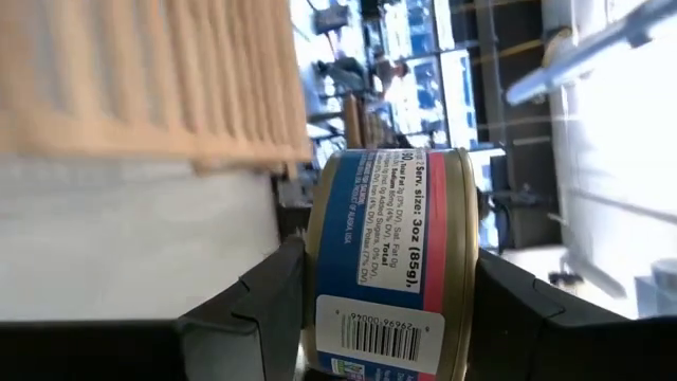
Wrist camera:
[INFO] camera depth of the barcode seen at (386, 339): 8.9 cm
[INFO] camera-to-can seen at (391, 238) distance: 8.9 cm
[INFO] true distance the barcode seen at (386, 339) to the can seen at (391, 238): 2.6 cm
